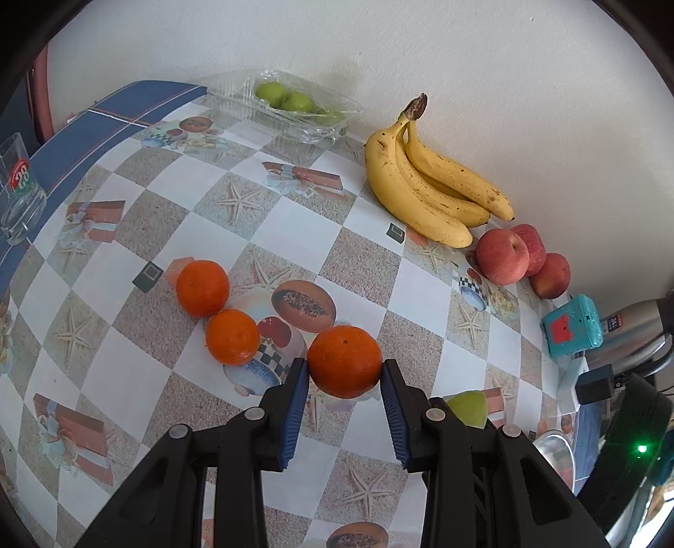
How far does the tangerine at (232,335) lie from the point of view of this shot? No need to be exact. 0.14m
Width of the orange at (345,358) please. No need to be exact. 0.03m
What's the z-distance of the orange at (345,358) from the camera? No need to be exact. 0.11m
